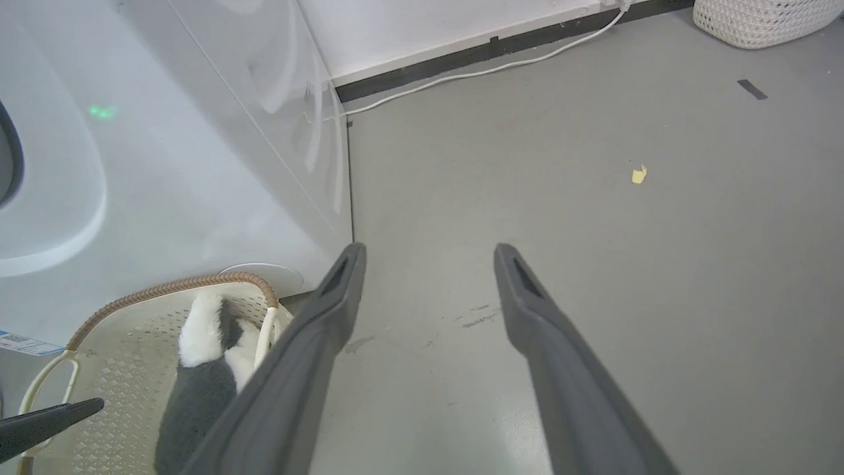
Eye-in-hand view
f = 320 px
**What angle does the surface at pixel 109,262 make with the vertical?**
0 degrees

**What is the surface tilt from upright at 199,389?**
75 degrees

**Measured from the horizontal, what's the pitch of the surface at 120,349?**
87 degrees

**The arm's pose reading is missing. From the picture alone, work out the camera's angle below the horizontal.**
55 degrees

